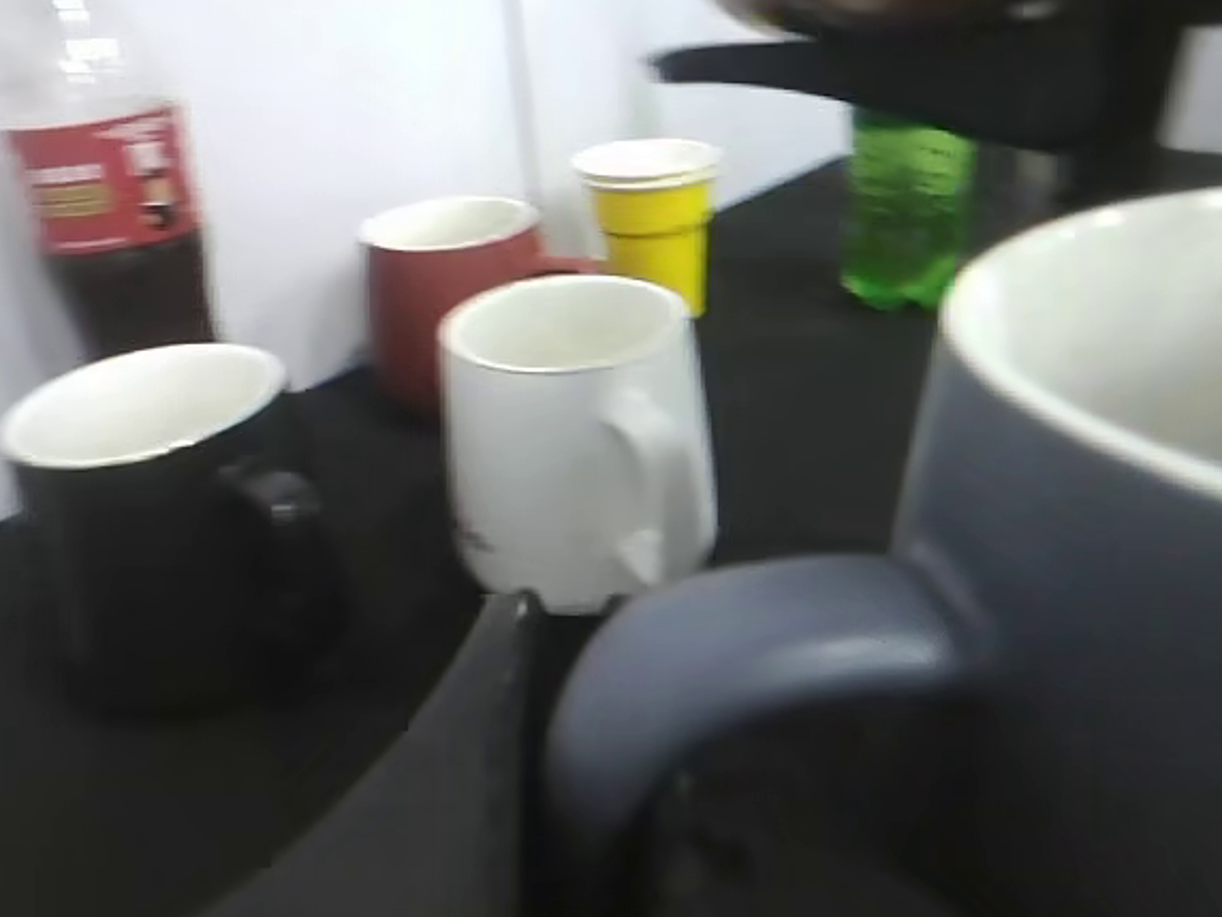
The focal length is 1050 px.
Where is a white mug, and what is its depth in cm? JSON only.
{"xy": [580, 434], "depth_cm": 31.2}
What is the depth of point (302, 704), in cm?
30.9
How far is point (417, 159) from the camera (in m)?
0.556
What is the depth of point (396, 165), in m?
0.546
